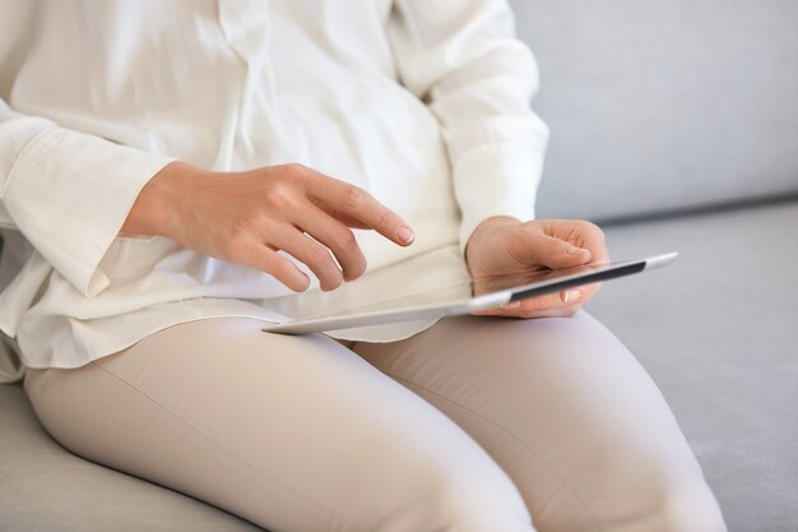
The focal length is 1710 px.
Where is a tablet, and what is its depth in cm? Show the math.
Location: (465, 297)
Edges: (263, 328), (676, 255)
Apparent span = √((676 - 263)² + (328 - 255)²) = 419 px
True span ≈ 25.0 cm
Distance from the camera = focal length × true span / apparent span = 1710 × 25.0 / 419 = 102.0 cm
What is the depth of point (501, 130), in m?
1.333
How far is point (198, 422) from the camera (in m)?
1.085
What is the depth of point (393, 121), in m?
1.312
